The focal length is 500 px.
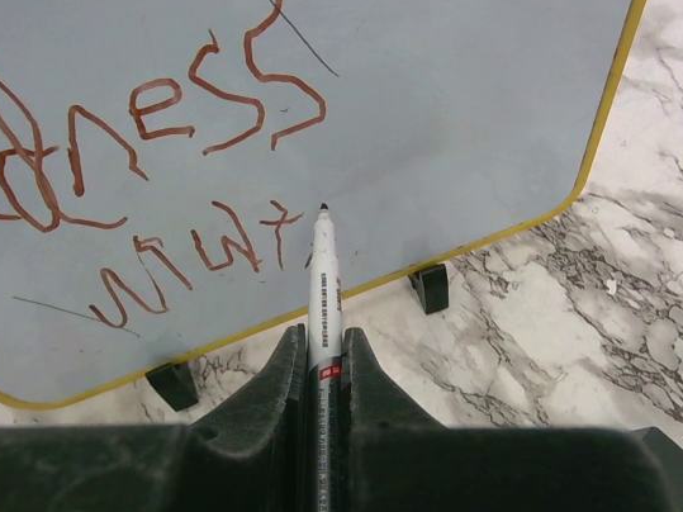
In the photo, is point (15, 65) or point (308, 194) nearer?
point (15, 65)

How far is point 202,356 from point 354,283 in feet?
0.307

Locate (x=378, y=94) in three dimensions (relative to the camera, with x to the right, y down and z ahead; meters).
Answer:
(0.013, -0.055, 0.170)

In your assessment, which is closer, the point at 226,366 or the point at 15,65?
the point at 15,65

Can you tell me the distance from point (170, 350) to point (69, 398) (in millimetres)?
60

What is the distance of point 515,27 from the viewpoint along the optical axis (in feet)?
0.550

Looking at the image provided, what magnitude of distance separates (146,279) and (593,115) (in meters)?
0.200

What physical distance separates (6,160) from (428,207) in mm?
159

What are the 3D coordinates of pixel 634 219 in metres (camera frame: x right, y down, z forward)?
(0.163, -0.020, 0.272)

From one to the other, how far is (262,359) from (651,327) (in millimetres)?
202

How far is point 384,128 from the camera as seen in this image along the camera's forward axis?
0.183 m

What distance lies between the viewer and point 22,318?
0.196m

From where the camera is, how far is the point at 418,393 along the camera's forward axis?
0.810 feet

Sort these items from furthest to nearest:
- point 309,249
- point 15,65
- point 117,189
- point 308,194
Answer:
point 309,249
point 308,194
point 117,189
point 15,65

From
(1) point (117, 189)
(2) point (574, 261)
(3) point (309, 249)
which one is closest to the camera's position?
(1) point (117, 189)

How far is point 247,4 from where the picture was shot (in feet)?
0.438

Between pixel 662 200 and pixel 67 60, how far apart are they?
290mm

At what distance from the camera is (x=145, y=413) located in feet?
0.851

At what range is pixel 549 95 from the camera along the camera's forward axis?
0.196m

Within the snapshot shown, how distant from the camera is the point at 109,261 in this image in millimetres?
189

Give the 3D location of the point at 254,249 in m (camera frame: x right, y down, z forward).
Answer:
(-0.037, -0.003, 0.210)

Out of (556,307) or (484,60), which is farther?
(556,307)

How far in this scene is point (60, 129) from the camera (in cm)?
14.3
